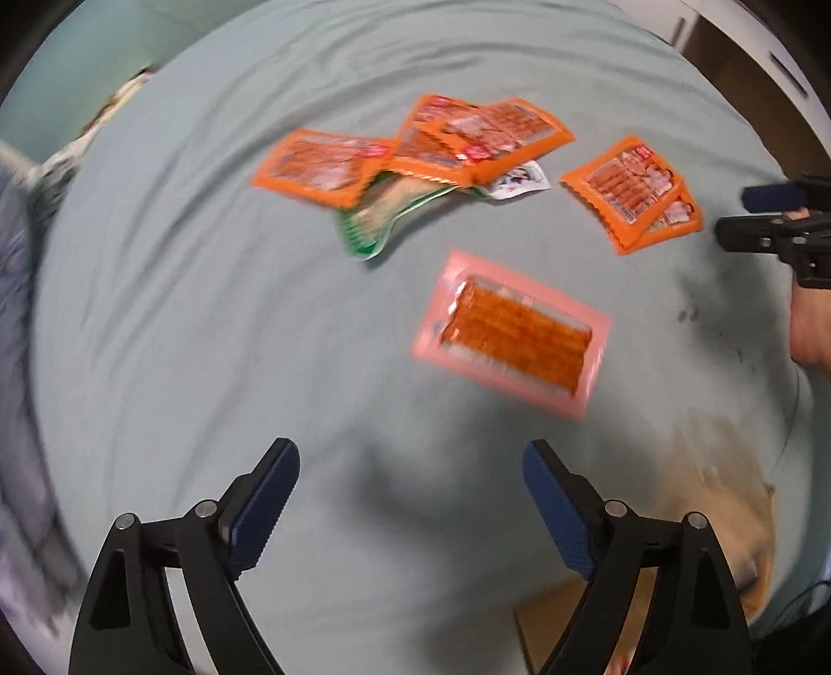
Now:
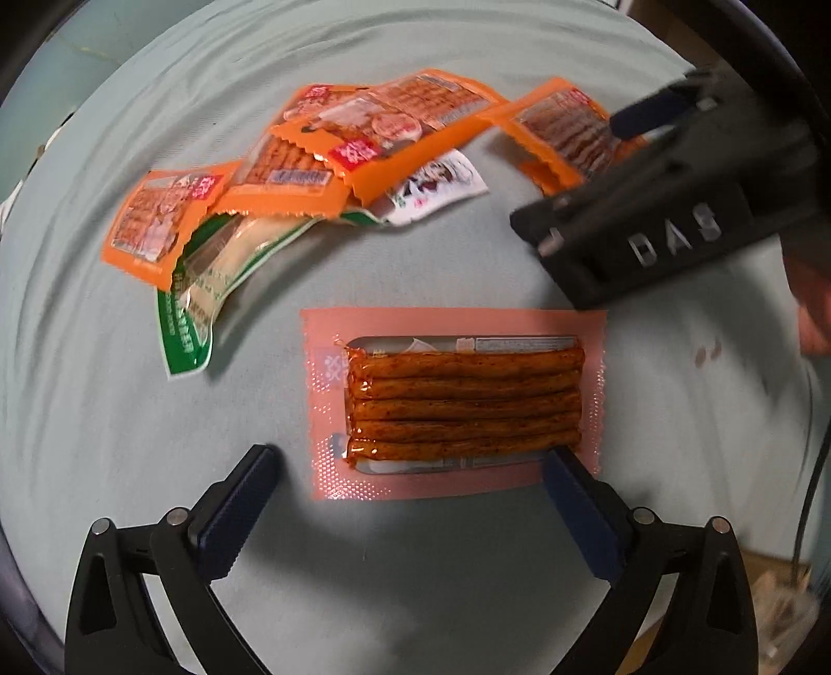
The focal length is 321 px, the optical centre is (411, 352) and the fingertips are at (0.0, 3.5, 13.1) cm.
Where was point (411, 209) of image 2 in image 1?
[505, 192]
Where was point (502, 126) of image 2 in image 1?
[561, 149]
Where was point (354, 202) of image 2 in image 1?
[475, 182]
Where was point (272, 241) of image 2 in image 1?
[425, 195]
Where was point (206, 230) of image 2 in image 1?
[379, 178]
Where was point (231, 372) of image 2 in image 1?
[385, 265]
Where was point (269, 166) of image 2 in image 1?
[420, 149]
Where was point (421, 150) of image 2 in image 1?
[514, 158]
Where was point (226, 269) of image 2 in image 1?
[389, 205]
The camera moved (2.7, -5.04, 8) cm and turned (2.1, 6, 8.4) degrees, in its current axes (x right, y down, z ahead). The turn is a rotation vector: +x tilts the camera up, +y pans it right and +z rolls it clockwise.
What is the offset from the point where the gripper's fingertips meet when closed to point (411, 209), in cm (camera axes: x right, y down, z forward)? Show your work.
In image 1: (505, 192)
Lens distortion: too large to triangulate
Estimated depth ≈ 12.1 cm
Right of the camera ≈ 0.0 cm
Down from the camera ≈ -5.8 cm
Offset = (right, down, depth) − fingertips = (0.0, -5.8, 12.1) − (0.0, 3.5, 13.1) = (0.0, -9.3, -1.0) cm
Between the fingers? no
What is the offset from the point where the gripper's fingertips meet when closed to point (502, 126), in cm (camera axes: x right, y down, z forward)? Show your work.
In image 1: (561, 149)
Lens distortion: too large to triangulate
Estimated depth ≈ 12.3 cm
Right of the camera ≈ 4.4 cm
Down from the camera ≈ -11.0 cm
Offset = (right, down, depth) − fingertips = (4.4, -11.0, 12.3) − (0.0, 3.5, 13.1) = (4.4, -14.5, -0.8) cm
Between the fingers? no
